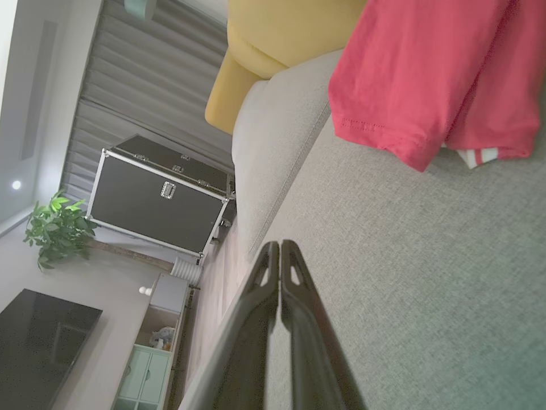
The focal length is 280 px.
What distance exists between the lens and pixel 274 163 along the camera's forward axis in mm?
672

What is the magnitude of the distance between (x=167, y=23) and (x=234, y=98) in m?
1.377

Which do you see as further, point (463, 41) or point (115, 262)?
point (115, 262)

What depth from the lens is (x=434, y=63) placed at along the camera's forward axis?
162 mm

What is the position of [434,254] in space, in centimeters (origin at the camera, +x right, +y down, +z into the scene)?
(9.0, 2.8, 15.2)

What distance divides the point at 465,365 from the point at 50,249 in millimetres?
3794

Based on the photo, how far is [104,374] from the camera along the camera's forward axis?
7.244ft

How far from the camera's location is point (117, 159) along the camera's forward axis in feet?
8.260

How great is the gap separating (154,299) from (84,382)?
34.65 inches

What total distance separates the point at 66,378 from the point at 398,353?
2.742m

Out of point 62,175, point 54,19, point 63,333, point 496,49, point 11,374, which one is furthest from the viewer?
point 62,175

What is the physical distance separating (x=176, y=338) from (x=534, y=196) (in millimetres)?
2874

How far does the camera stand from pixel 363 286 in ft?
0.618

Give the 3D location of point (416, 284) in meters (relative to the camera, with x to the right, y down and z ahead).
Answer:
(0.082, 0.045, 0.154)

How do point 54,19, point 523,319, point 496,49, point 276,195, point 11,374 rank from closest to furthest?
1. point 523,319
2. point 496,49
3. point 276,195
4. point 11,374
5. point 54,19

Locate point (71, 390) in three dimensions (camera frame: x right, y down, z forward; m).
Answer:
(-1.540, 1.407, 1.990)

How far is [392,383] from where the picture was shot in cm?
14.3

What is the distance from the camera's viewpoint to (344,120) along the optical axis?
23.3 cm

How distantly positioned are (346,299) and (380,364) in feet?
0.165

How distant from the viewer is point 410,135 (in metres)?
0.163

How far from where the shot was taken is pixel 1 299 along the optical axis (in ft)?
7.751

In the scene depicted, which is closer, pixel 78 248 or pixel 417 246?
pixel 417 246
